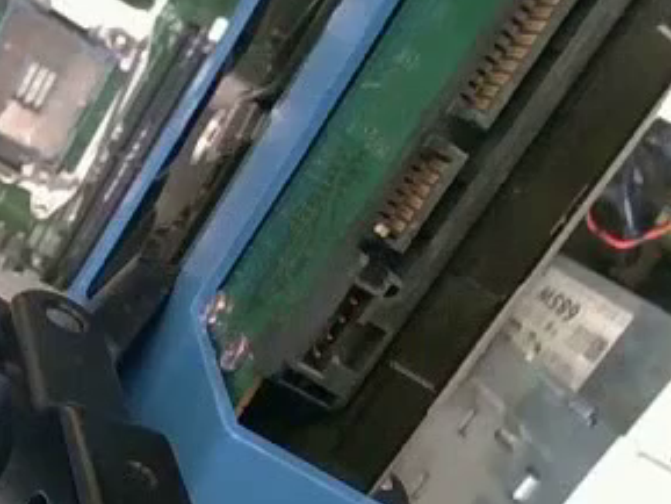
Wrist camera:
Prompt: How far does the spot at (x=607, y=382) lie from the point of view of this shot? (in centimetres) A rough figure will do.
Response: about 37 centimetres

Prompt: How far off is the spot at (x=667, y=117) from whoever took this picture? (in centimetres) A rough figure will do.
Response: about 42 centimetres

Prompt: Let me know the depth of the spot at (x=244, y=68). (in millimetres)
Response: about 179 millimetres

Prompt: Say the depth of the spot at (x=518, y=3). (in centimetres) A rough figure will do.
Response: about 12 centimetres

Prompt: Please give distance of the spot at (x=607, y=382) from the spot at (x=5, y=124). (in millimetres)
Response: about 279 millimetres

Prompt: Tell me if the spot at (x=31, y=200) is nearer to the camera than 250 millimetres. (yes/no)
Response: no

